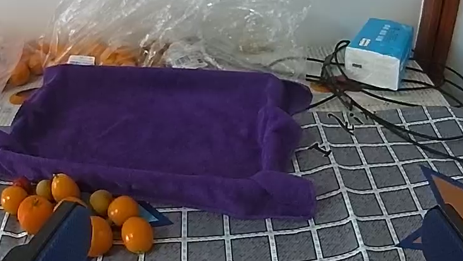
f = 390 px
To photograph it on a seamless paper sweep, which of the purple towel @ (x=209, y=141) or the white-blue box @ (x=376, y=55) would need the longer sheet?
The purple towel.

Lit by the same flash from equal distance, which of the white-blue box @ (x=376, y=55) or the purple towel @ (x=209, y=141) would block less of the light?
The white-blue box.

